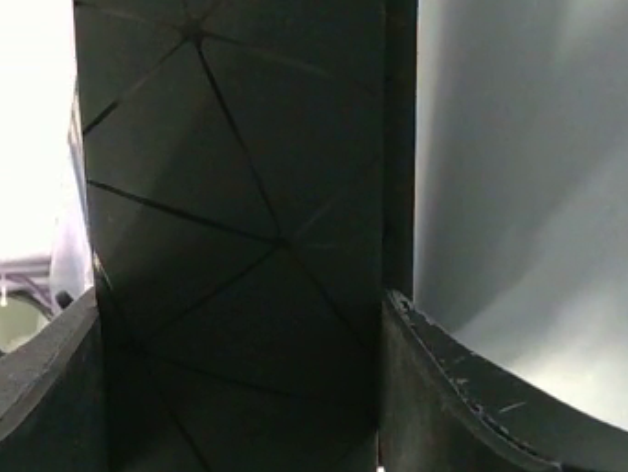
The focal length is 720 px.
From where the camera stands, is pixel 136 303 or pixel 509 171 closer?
pixel 136 303

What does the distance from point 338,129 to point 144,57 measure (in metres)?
0.034

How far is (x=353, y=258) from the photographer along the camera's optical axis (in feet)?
0.412

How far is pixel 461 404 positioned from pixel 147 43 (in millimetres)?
74

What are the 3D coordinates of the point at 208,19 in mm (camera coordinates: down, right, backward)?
(-35, -17, -115)

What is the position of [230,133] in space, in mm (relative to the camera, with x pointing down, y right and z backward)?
(-17, -14, -119)

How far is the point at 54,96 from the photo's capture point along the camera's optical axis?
0.642 m

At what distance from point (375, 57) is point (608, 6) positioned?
0.186ft

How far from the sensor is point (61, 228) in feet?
2.475

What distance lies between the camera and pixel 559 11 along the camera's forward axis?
0.516ft

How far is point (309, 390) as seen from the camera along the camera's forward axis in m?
0.129

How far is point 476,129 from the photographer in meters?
0.182

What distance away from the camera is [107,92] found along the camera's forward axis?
0.383 feet

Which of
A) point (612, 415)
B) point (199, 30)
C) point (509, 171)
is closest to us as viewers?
point (199, 30)

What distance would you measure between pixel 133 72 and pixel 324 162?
3.5cm

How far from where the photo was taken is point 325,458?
0.433 ft

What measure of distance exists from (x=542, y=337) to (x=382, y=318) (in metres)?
0.052

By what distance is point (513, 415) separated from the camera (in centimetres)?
8.3

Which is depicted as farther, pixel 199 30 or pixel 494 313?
pixel 494 313

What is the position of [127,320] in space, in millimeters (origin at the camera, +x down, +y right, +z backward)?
(15, -33, -124)

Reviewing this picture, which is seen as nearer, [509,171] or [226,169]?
[226,169]

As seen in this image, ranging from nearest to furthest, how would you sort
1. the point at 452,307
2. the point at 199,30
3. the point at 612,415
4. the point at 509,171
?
the point at 199,30 → the point at 612,415 → the point at 509,171 → the point at 452,307
